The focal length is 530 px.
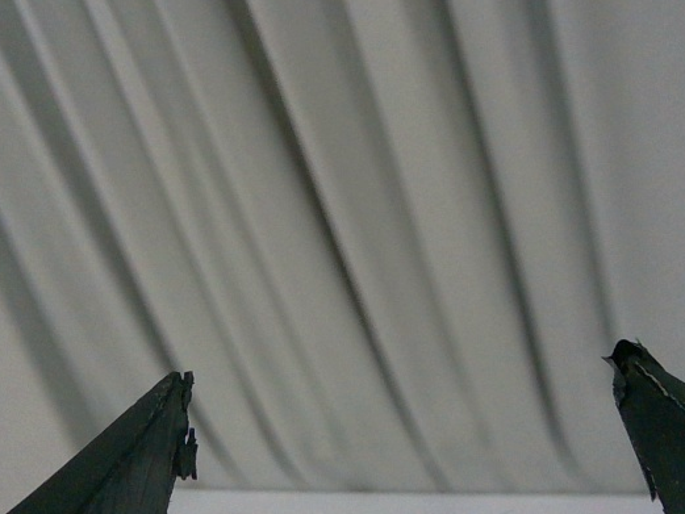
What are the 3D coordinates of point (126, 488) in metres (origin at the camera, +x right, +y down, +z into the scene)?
(-0.032, 0.034, 0.076)

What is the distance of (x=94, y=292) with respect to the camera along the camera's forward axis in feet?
2.278

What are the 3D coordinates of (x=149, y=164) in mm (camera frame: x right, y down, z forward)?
(-212, -101, 571)

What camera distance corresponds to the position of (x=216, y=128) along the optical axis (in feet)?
1.727

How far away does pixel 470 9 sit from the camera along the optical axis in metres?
0.397

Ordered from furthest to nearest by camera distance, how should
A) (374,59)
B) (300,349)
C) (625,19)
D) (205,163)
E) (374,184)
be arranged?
1. (300,349)
2. (205,163)
3. (374,184)
4. (374,59)
5. (625,19)

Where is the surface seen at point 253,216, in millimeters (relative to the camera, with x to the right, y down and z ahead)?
(-95, -43, 554)

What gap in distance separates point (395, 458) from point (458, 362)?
0.163m

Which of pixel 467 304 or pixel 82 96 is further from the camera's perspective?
pixel 82 96

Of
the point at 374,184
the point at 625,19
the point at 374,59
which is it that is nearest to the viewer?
the point at 625,19

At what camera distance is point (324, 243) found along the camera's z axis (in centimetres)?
53.7

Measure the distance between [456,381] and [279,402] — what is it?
22.7cm

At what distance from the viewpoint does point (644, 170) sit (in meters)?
0.401

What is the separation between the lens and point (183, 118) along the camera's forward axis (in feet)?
1.757

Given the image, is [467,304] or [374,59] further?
[467,304]

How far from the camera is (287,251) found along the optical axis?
1.827 ft

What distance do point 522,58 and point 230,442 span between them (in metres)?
0.580

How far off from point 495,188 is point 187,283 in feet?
1.208

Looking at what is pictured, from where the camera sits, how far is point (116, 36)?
20.32 inches

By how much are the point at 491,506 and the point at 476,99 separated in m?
0.441

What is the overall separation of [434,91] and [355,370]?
0.307 metres

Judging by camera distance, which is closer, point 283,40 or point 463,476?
point 283,40

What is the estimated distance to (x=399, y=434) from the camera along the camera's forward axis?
59.4cm
